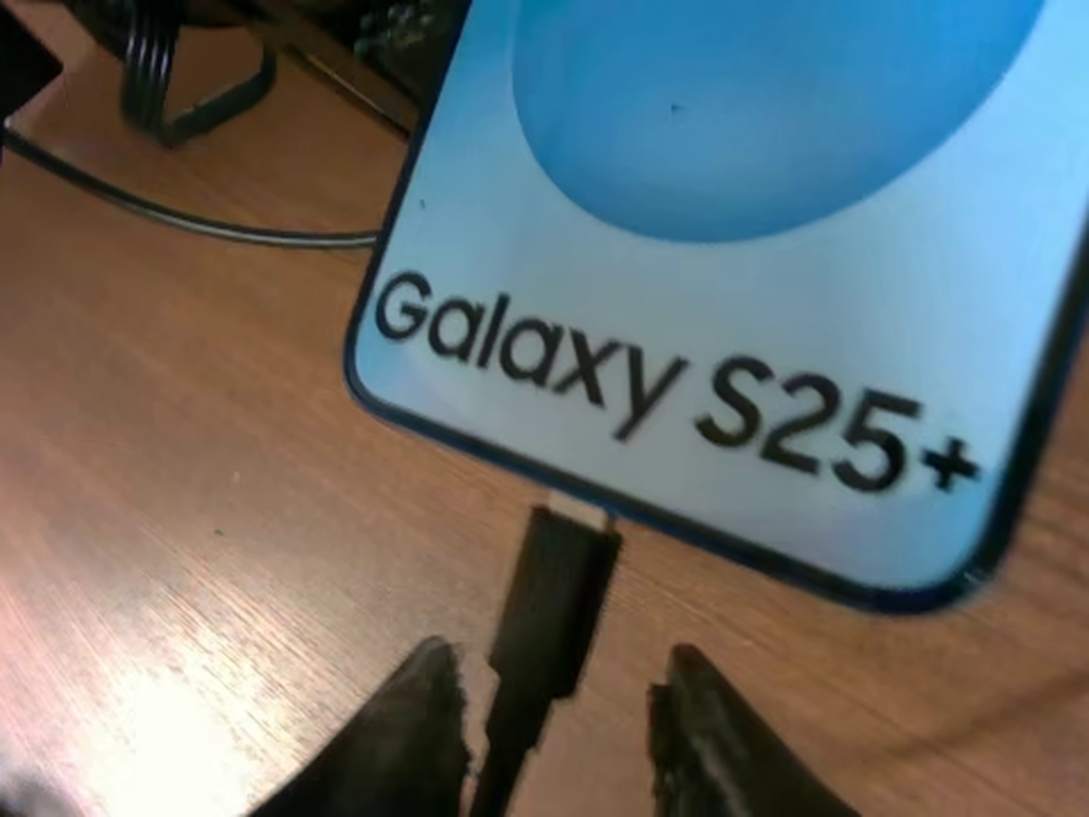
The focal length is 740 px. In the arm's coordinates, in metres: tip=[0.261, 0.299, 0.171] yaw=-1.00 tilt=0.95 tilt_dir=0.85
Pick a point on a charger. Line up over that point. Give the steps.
Charger: at (556, 597)
Where the gripper would land: (563, 676)
Error right in the picture ≈ 0.008 m
Error up in the picture ≈ 0.005 m
Picture right, in the arm's axes = (cos(yaw), sin(yaw)) = (cos(-1.00), sin(-1.00)) = (0.540, -0.841)
Picture up, in the arm's axes = (-sin(yaw), cos(yaw)) = (0.841, 0.540)
Move = error right × picture right + error up × picture up = 0.008 × (0.540, -0.841) + 0.005 × (0.841, 0.540) = (0.009, -0.004) m
Target = tip + move = (0.261, 0.299) + (0.009, -0.004) = (0.270, 0.295) m
Length of the move = √(0.009² + (-0.004)²) = 0.010 m
Lined up before moving (within 0.02 m)? 0.010 < 0.02, so yes
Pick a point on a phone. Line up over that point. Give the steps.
Phone: at (754, 271)
Where the gripper would land: (563, 676)
Error right in the picture ≈ 0.033 m
Error up in the picture ≈ 0.031 m
Picture right, in the arm's axes = (cos(yaw), sin(yaw)) = (cos(-1.00), sin(-1.00)) = (0.540, -0.841)
Picture up, in the arm's axes = (-sin(yaw), cos(yaw)) = (0.841, 0.540)
Move = error right × picture right + error up × picture up = 0.033 × (0.540, -0.841) + 0.031 × (0.841, 0.540) = (0.044, -0.011) m
Target = tip + move = (0.261, 0.299) + (0.044, -0.011) = (0.305, 0.288) m
Length of the move = √(0.044² + (-0.011)²) = 0.045 m
Lined up before moving (within 0.02 m)? 0.045 ≥ 0.02, so no
